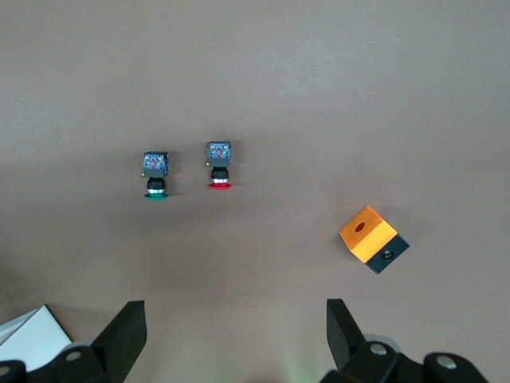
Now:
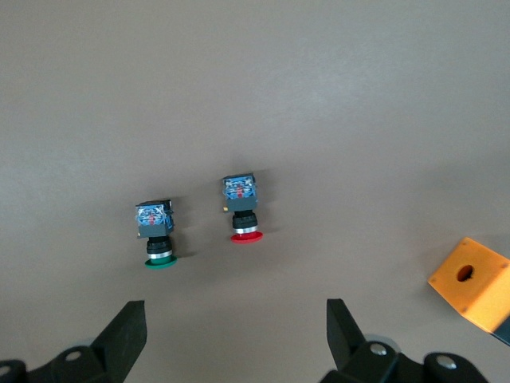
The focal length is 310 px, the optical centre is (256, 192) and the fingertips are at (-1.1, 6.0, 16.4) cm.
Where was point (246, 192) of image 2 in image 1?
[223, 154]
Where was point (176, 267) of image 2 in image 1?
[166, 202]
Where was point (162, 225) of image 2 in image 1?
[160, 170]
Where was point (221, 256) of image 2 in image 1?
[200, 198]
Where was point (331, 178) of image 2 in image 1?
[284, 152]
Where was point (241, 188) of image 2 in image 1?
[220, 151]
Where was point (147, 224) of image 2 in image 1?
[150, 168]
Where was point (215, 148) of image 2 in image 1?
[206, 119]
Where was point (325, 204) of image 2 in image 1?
[278, 170]
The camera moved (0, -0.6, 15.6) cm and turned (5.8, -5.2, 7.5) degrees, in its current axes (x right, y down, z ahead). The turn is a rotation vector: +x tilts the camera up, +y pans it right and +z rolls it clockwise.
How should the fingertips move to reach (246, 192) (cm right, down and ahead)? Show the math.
Same point in image 1: (223, 154)
Lens distortion: small
With the camera's turn undone = (223, 154) rotated by (-5.8, 5.2, -7.5) degrees = (249, 188)
Parallax in y = 188 - 192 = -4 px, too small to triangulate
Estimated depth ≈ 34.4 cm
Right of the camera = (x - centre x) × depth / focal length = (246 - 256) × 34.4 / 310 = -1.1 cm
Down from the camera = (y - centre y) × depth / focal length = (192 - 192) × 34.4 / 310 = 0.0 cm
Offset = (right, down, depth) - fingertips = (-1.1, 0.0, 34.4) - (-1.1, 6.0, 16.4) = (0.0, -6.0, 18.0) cm
If I closed now, would that point be between the fingertips? no
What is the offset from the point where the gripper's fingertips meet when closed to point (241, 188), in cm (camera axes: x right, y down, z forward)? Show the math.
Same point in image 1: (220, 151)
Lens distortion: small
With the camera's turn undone = (220, 151) rotated by (-5.8, 5.2, -7.5) degrees = (245, 186)
Parallax in x = 245 - 241 = 4 px, too small to triangulate
Estimated depth ≈ 34.4 cm
Right of the camera = (x - centre x) × depth / focal length = (241 - 256) × 34.4 / 310 = -1.7 cm
Down from the camera = (y - centre y) × depth / focal length = (188 - 192) × 34.4 / 310 = -0.4 cm
Offset = (right, down, depth) - fingertips = (-1.7, -0.4, 34.4) - (-1.1, 6.0, 16.4) = (-0.6, -6.4, 18.0) cm
If I closed now, would that point be between the fingertips? no
